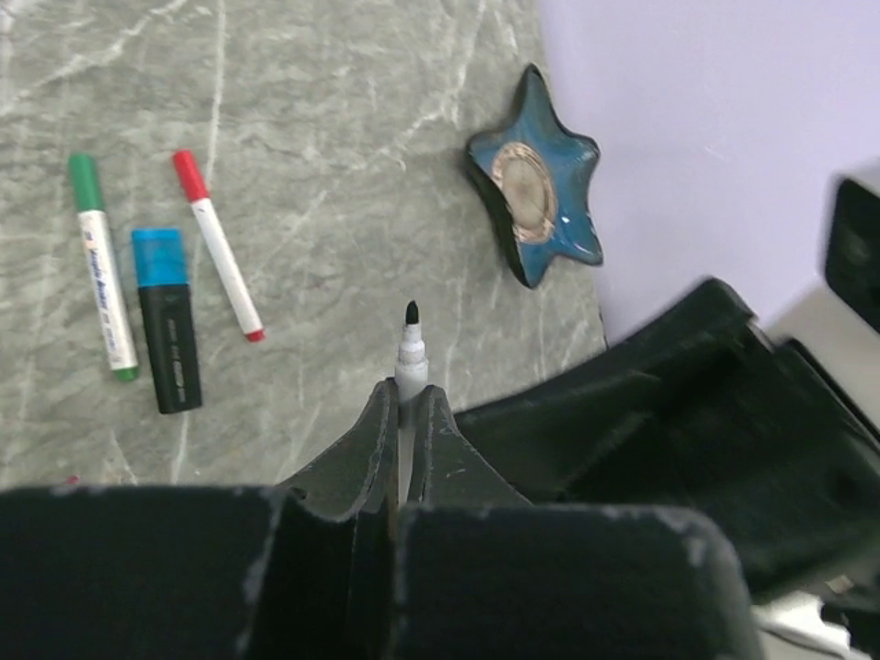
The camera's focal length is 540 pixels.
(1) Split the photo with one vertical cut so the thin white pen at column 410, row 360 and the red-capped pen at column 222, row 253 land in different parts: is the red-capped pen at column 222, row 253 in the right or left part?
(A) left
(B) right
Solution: (A)
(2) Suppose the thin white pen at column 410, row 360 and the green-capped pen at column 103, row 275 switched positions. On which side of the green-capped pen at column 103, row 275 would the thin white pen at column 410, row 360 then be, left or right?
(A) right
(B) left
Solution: (B)
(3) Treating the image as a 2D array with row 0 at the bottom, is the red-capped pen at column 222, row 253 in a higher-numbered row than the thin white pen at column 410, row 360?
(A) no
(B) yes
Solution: (B)
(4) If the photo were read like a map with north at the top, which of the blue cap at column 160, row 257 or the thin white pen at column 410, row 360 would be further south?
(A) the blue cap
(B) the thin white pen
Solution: (B)
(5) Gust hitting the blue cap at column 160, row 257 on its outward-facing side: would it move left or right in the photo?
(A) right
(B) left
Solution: (A)
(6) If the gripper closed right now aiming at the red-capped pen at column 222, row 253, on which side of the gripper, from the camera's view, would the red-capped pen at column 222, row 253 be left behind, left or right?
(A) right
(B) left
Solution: (B)
